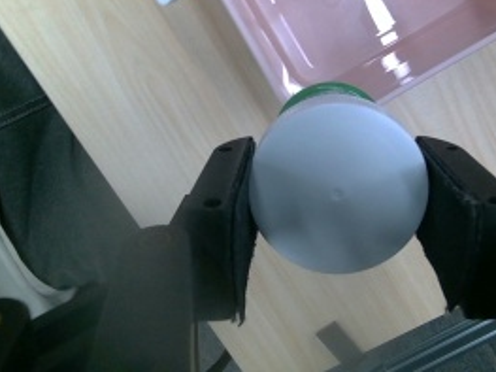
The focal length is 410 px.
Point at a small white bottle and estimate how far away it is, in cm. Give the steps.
Position in the image: (338, 169)
Edge pixels: (270, 127), (402, 245)
Size in pixels = sqrt((402 - 270)^2 + (245 - 127)^2) = 177 px
Physical size: about 3.9 cm
Depth = focal length * physical size / size in pixels = 410 * 3.9 / 177 = 9.0 cm
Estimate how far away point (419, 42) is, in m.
0.285
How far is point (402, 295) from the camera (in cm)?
33.7
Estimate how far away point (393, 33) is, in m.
0.288
